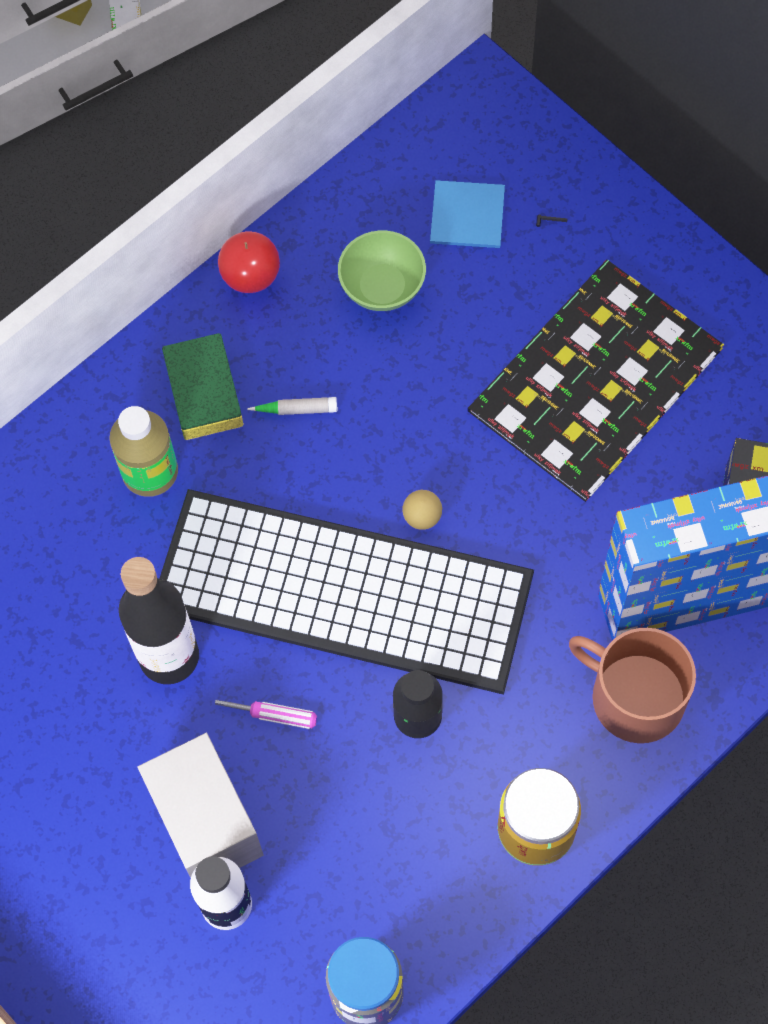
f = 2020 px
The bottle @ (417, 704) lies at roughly 1.87 meters from the camera.
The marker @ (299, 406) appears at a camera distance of 2.07 meters.
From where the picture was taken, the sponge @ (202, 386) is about 2.06 meters away.
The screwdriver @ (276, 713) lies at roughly 1.95 meters from the camera.
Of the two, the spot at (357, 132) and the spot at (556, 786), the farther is the spot at (357, 132).
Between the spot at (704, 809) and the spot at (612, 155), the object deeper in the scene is the spot at (704, 809).
